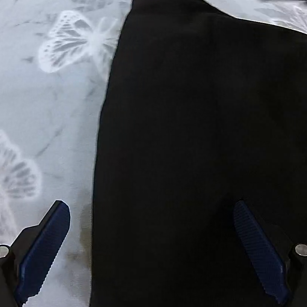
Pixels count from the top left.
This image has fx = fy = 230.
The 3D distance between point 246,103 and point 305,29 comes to 22 centimeters.
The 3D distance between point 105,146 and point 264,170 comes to 10 centimeters.
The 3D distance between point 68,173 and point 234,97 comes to 12 centimeters.
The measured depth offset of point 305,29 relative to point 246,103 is 9 centimeters.
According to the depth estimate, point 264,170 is 13 centimeters from the camera.
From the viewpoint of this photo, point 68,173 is 14 centimeters away.
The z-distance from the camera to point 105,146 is 14 centimeters.
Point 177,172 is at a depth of 13 centimeters.
